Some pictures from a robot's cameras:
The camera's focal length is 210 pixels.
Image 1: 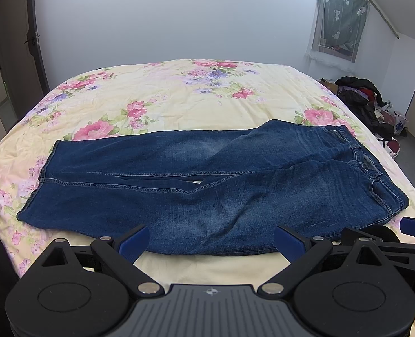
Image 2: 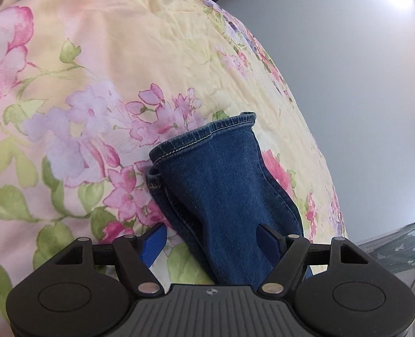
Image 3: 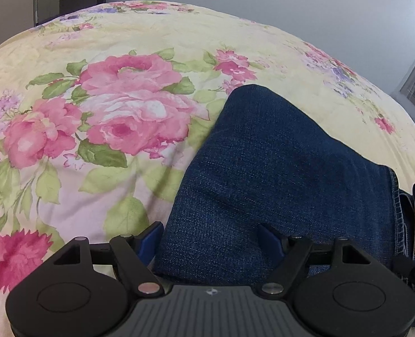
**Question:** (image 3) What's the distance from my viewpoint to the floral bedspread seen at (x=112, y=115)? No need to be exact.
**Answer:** 0.21 m

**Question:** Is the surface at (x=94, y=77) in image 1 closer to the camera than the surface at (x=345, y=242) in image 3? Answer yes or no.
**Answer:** no

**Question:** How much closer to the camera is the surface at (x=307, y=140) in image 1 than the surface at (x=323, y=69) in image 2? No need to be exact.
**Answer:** 1.06 m

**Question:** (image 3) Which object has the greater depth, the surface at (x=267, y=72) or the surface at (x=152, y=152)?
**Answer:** the surface at (x=267, y=72)

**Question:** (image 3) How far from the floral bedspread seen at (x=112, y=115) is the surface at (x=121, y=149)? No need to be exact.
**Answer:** 0.05 m

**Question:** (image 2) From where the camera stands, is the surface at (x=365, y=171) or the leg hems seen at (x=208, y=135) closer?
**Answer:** the leg hems seen at (x=208, y=135)

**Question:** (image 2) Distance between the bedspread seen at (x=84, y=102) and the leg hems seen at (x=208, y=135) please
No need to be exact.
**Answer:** 0.10 m

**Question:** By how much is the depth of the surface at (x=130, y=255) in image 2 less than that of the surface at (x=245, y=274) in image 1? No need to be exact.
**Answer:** 0.24 m

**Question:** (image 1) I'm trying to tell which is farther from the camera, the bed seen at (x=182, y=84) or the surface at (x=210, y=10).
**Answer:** the surface at (x=210, y=10)

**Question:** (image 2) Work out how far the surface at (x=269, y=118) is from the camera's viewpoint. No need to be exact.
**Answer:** 0.43 m

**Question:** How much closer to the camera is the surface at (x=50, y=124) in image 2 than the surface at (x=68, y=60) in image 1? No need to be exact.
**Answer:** 1.80 m

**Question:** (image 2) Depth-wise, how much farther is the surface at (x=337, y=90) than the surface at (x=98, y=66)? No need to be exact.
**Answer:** 1.53 m

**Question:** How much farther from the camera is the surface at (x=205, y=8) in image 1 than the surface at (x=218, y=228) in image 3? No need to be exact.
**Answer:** 1.65 m

